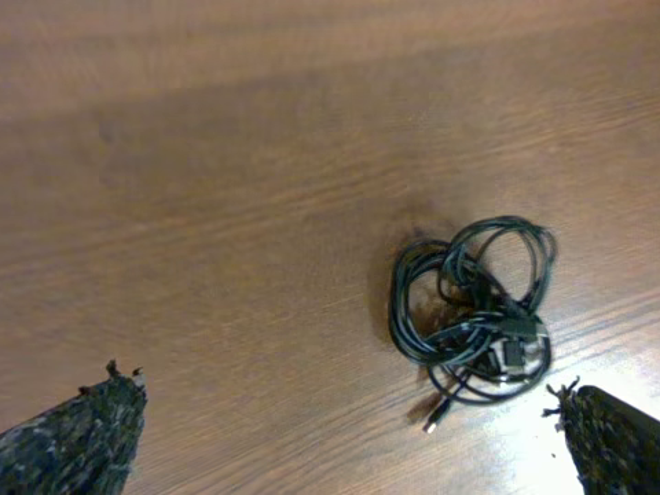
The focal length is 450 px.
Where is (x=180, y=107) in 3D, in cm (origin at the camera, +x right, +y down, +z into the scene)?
(-9.9, -9.4, 30.8)

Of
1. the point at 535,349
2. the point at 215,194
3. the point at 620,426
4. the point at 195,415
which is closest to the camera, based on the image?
the point at 620,426

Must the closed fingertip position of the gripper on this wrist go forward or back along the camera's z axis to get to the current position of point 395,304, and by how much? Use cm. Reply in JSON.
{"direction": "forward", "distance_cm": 21.3}

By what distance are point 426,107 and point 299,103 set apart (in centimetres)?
10.1

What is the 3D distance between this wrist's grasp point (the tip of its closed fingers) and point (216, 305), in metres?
0.21

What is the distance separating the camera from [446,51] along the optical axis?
358mm

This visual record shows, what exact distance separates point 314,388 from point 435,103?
233 mm

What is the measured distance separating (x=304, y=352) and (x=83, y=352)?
0.433 ft

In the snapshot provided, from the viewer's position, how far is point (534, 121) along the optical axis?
1.199 ft

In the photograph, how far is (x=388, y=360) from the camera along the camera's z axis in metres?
0.31

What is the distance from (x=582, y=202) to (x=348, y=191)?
0.20 metres

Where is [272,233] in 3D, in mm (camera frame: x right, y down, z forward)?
(-38, -10, 307)

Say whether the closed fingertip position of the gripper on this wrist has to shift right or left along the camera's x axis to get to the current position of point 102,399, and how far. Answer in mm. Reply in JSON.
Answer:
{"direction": "left", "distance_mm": 48}

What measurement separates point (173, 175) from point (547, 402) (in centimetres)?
31.9

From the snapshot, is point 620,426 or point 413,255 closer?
point 620,426

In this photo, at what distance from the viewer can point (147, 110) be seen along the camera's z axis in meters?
0.30

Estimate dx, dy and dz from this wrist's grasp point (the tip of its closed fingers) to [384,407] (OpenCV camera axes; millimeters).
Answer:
(31, 76, 210)

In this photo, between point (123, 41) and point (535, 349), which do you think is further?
point (535, 349)

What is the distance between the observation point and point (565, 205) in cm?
35.9

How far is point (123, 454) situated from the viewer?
9.1 centimetres

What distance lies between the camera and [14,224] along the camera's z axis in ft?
0.91

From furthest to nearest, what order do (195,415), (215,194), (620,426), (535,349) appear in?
(535,349), (215,194), (195,415), (620,426)

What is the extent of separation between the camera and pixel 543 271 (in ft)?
1.12

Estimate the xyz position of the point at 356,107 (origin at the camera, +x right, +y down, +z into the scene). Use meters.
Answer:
(0.021, -0.104, 0.334)

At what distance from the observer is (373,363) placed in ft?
1.01

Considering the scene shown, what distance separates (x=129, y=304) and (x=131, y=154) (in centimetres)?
9.6
